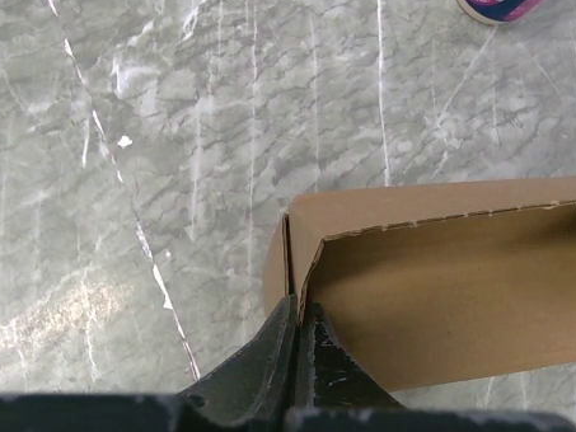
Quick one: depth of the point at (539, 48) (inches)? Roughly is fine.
approx. 13 inches
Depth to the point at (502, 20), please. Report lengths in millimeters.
approx. 310 millimeters
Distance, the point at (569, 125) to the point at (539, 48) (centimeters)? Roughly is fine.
approx. 5 centimeters
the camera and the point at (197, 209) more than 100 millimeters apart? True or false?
true
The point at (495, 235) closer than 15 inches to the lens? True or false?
true
